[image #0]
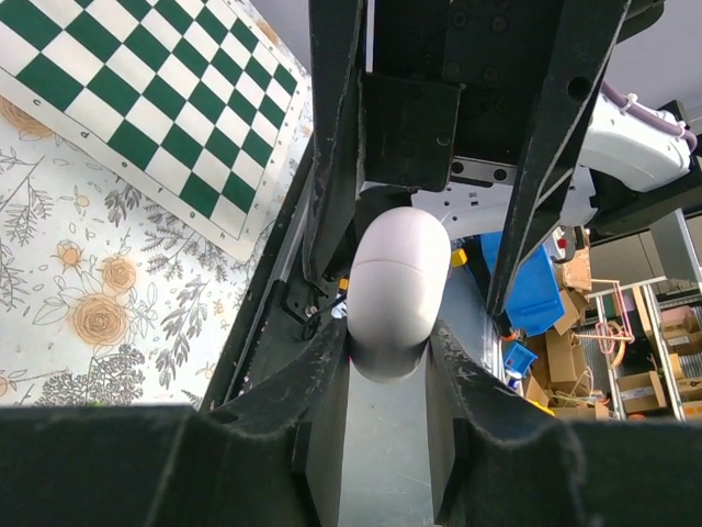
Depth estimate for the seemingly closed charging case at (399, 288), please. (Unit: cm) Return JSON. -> {"value_cm": 12.7}
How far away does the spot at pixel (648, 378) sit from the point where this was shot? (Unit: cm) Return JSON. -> {"value_cm": 341.8}
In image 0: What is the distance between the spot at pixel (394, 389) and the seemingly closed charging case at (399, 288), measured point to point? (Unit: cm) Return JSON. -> {"value_cm": 54.9}
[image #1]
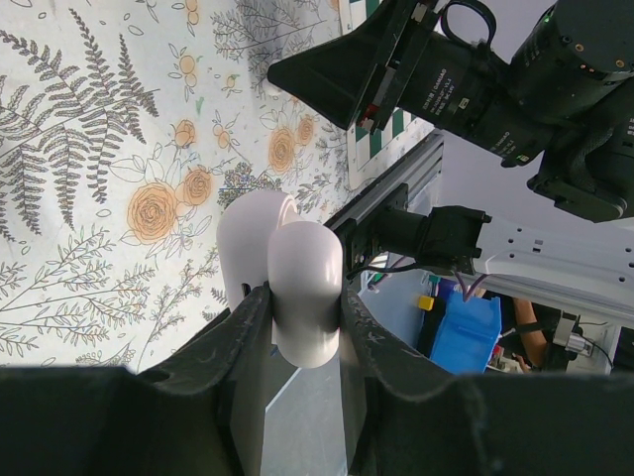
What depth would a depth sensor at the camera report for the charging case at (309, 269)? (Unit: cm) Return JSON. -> {"value_cm": 12.6}
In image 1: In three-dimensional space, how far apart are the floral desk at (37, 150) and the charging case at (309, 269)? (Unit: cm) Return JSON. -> {"value_cm": 16.8}
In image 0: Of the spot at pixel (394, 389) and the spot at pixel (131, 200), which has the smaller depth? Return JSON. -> {"value": "spot at pixel (131, 200)"}
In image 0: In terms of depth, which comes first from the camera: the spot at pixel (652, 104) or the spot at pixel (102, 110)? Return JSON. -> {"value": "spot at pixel (102, 110)"}
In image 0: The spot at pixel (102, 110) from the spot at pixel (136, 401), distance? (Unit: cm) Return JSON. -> {"value_cm": 25.4}
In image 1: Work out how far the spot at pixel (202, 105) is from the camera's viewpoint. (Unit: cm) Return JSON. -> {"value_cm": 29.6}
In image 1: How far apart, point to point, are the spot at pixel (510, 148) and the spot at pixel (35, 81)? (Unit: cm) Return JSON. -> {"value_cm": 28.8}
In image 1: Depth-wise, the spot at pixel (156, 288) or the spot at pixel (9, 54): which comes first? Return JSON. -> {"value": "spot at pixel (9, 54)"}
